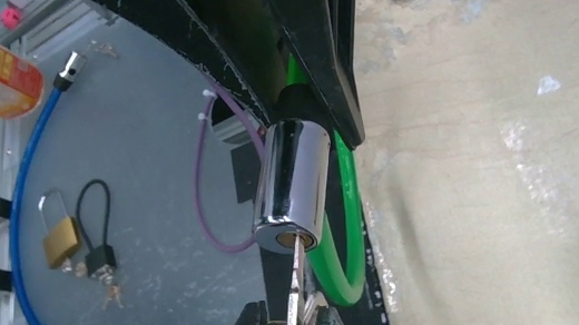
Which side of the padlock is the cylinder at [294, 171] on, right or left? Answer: right
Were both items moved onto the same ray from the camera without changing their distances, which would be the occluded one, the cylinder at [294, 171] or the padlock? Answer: the padlock
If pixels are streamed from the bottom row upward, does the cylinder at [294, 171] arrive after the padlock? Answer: yes
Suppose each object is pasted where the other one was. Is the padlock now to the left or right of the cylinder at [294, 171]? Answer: right
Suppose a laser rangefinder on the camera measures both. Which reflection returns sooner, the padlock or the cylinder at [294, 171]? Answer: the cylinder
